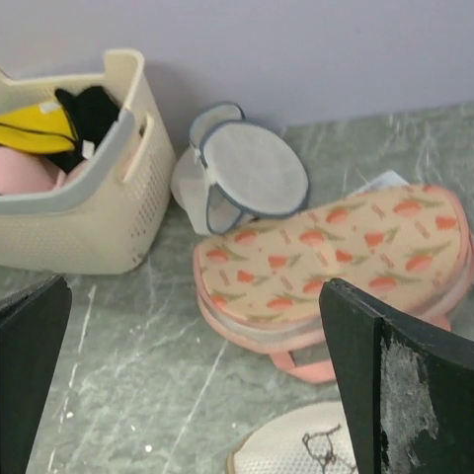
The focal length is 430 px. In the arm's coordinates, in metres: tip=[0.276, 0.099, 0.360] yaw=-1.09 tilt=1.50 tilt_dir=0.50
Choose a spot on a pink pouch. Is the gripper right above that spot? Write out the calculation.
Pink pouch: pixel (338, 258)
Spot straight below the gripper: (288, 444)
Gap right in the picture ≈ 0.076 m
Gap up in the picture ≈ 0.210 m
Picture right, in the arm's axes = (cos(yaw), sin(yaw)) = (cos(-1.09), sin(-1.09)) = (0.462, -0.887)
Picture up, in the arm's axes = (-sin(yaw), cos(yaw)) = (0.887, 0.462)
Move = gap right × picture right + gap up × picture up = 0.076 × (0.462, -0.887) + 0.210 × (0.887, 0.462) = (0.221, 0.030) m
New position = tip + move = (0.276, 0.099) + (0.221, 0.030) = (0.497, 0.129) m
Distance to move = √(0.221² + 0.030²) = 0.223 m
Lined up (within 0.02 m)? 0.223 ≥ 0.02, so no
